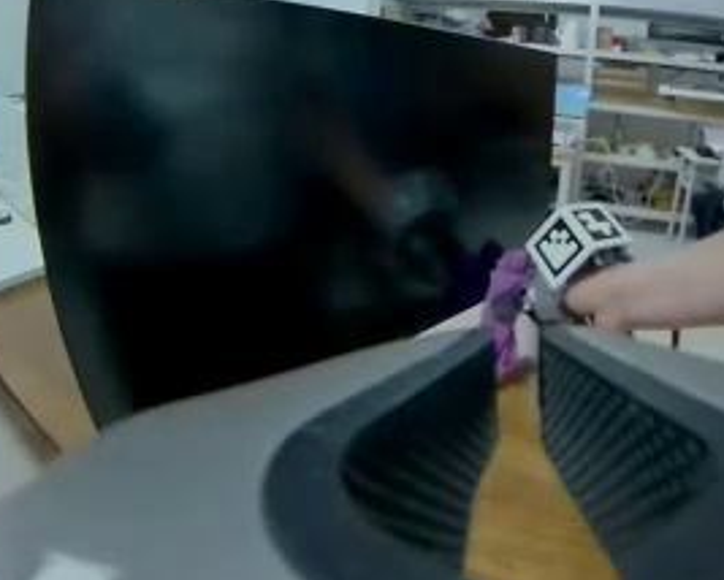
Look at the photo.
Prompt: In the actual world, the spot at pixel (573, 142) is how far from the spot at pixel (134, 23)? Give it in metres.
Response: 2.329 metres

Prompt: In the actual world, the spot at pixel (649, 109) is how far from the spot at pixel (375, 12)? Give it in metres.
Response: 2.312 metres

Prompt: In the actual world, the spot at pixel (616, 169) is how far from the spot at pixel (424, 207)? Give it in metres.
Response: 3.060 metres

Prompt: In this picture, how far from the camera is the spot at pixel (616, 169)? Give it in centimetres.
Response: 270.9 centimetres

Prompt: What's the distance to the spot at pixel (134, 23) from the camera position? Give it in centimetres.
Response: 24.0 centimetres

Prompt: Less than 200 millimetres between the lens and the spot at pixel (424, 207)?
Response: no

